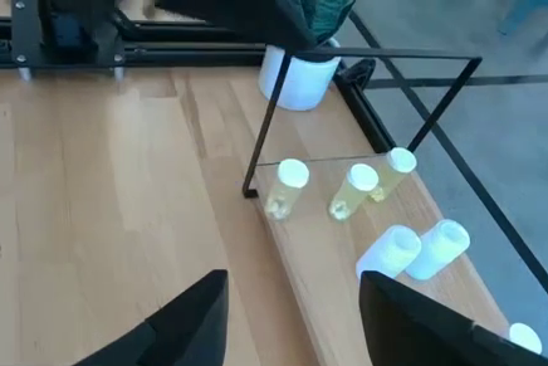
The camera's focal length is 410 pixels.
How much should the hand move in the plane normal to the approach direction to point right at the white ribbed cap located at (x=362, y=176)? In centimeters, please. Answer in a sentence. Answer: The in-plane displacement from the gripper axis to the white ribbed cap located at (x=362, y=176) amounts to 8.6 cm to the right and 3.4 cm down.
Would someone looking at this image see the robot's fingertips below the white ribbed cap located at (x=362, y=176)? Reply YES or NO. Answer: YES.
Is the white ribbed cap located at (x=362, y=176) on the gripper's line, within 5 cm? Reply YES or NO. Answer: NO
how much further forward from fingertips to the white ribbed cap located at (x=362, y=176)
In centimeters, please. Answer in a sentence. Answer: Only counting the approach direction, the white ribbed cap located at (x=362, y=176) is forward of the fingertip plane by 26.2 cm.
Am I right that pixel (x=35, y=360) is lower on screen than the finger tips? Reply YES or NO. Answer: YES.
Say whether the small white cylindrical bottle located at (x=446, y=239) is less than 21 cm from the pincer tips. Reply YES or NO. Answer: NO
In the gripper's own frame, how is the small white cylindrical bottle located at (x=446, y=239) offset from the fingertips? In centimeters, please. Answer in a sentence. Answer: The hand-frame displacement from the fingertips to the small white cylindrical bottle located at (x=446, y=239) is 15.3 cm to the right, 8.0 cm down and 22.5 cm forward.
